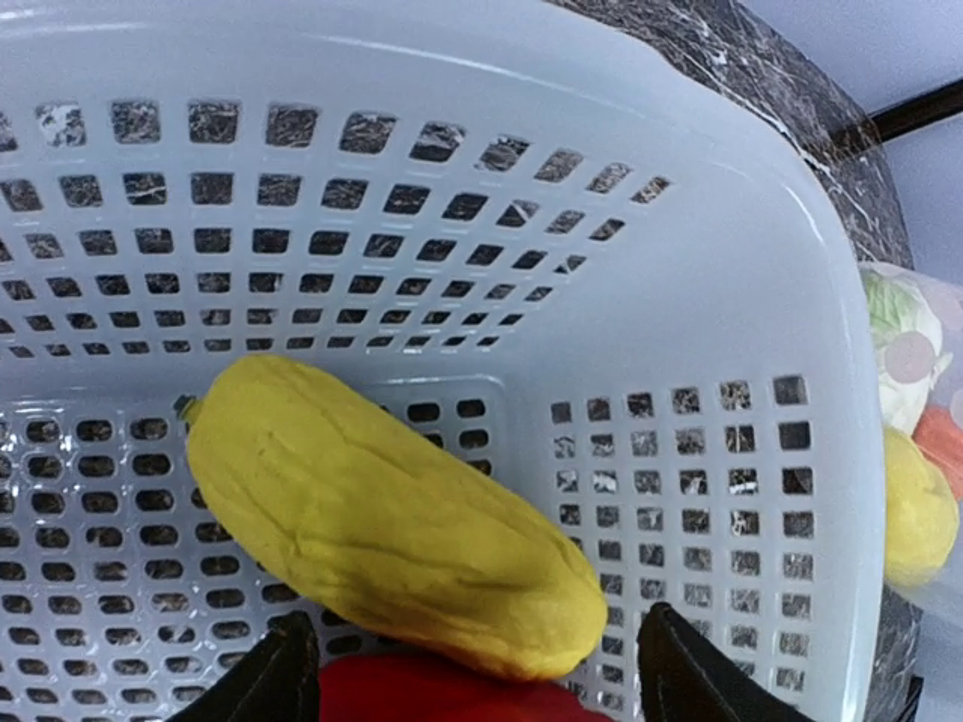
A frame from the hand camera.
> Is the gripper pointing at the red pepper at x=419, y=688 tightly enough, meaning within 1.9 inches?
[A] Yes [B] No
[A]
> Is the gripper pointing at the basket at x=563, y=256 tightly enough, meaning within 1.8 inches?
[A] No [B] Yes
[A]
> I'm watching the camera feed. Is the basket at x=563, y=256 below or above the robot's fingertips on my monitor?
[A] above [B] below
[A]
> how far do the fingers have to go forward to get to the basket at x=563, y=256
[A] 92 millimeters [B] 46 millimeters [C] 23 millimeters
[B]
